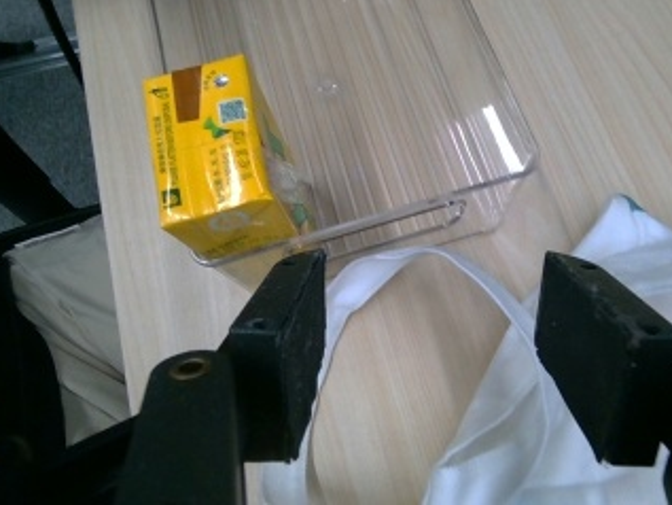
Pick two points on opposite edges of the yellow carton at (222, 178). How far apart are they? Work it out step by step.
Real size ≈ 7.3 cm
Edges: (189, 69), (245, 251)
Size in pixels = √((245 − 189)² + (251 − 69)²) = 190 px
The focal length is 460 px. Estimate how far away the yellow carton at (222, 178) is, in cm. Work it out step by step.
Depth = focal length × real size ÷ size in pixels = 460 × 7.3 ÷ 190 = 17.7 cm
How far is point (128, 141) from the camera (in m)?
0.299
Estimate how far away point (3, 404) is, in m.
0.298
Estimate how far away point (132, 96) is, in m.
0.310
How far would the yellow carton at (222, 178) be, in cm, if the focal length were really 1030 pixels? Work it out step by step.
Depth = focal length × real size ÷ size in pixels = 1030 × 7.3 ÷ 190 = 39.6 cm
